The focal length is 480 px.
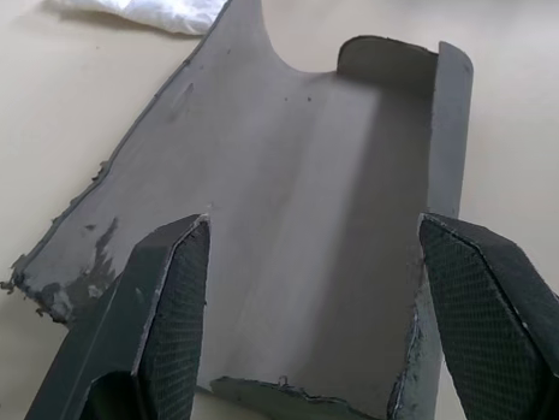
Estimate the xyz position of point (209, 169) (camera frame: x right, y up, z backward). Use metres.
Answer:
(-0.026, 0.016, -0.179)

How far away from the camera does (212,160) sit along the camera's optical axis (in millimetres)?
182

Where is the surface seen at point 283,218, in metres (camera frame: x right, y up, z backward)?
(0.001, -0.003, -0.170)

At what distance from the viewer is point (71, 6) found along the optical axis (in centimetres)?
25.7

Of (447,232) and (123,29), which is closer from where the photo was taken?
(447,232)

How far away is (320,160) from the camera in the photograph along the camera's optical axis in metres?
0.188

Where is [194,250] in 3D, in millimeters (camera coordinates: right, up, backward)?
(-16, -8, -91)

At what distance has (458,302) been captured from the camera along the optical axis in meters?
0.084

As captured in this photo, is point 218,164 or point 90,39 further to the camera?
point 90,39

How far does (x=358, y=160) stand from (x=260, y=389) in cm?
10.0

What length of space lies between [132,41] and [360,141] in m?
0.131

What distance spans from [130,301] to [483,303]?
0.173 feet

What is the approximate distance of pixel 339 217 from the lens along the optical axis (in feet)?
0.560

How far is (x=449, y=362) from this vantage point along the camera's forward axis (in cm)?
9.0

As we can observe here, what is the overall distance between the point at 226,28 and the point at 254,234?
92 millimetres

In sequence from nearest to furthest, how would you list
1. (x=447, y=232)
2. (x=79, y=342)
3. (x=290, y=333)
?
(x=79, y=342), (x=447, y=232), (x=290, y=333)

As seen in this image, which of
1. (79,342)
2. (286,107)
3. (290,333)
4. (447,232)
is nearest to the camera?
(79,342)

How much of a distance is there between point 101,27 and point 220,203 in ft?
0.460

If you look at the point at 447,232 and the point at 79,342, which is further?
the point at 447,232

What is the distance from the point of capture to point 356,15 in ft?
0.821

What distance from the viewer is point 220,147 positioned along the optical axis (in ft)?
0.611

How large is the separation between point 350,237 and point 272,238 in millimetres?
27

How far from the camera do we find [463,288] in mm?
81
